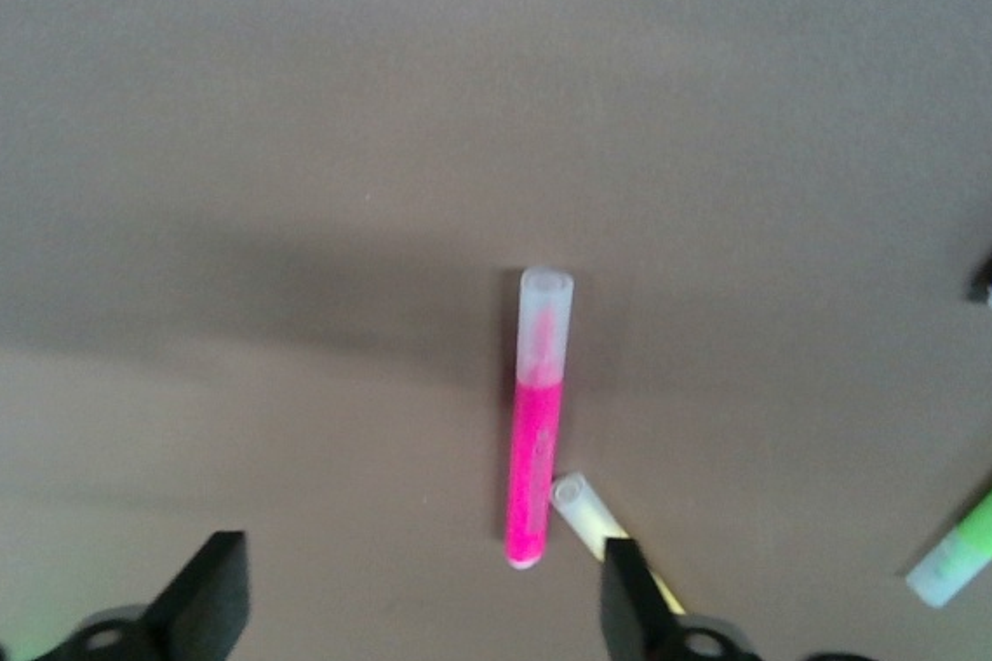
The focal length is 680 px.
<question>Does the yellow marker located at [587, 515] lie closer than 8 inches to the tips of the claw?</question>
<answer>yes</answer>
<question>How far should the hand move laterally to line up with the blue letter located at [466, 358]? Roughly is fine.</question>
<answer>I'd need a view that shows the blue letter, and this one doesn't.</answer>
